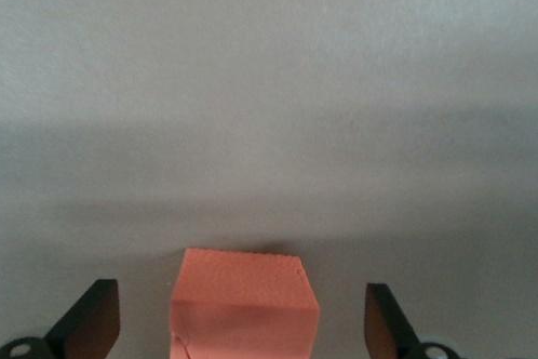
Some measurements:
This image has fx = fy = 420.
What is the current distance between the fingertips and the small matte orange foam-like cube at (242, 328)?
0.4in
